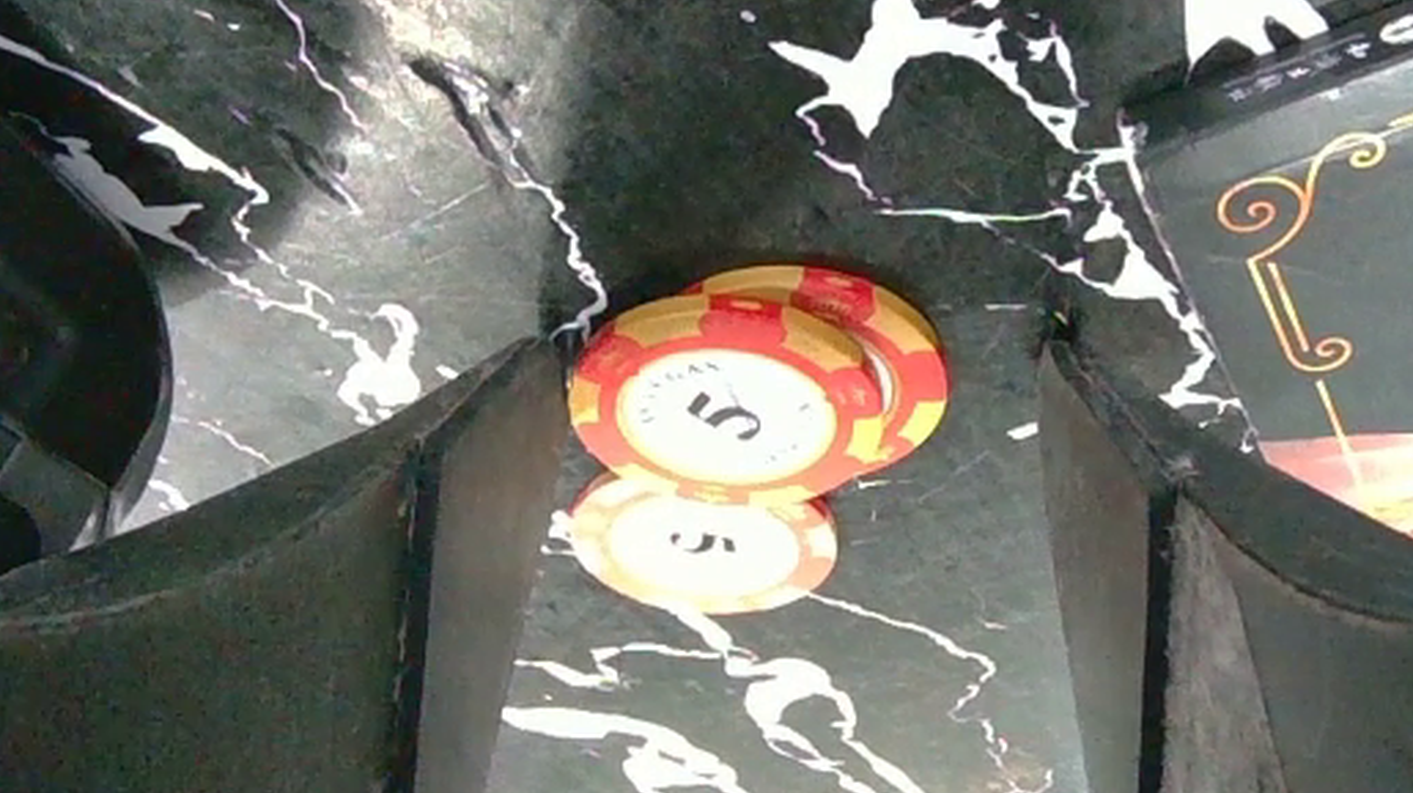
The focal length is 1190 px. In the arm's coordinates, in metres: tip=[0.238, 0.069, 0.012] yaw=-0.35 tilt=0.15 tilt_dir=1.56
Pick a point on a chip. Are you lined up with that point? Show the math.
Chip: pixel (679, 552)
Spot straight below the gripper: (792, 369)
Error right in the image: about -0.018 m
Error up in the image: about -0.042 m
Image right, in the arm's axes = (cos(yaw), sin(yaw)) = (cos(-0.35), sin(-0.35)) = (0.939, -0.343)
Image up, in the arm's axes = (-sin(yaw), cos(yaw)) = (0.343, 0.939)
Move = error right * image right + error up * image up = -0.018 * (0.939, -0.343) + (-0.042) * (0.343, 0.939) = (-0.031, -0.033) m
New position = tip + move = (0.238, 0.069) + (-0.031, -0.033) = (0.207, 0.036) m
Distance to move = sqrt((-0.031)^2 + (-0.033)^2) = 0.045 m
Lined up (within 0.02 m)? 0.045 >= 0.02, so no
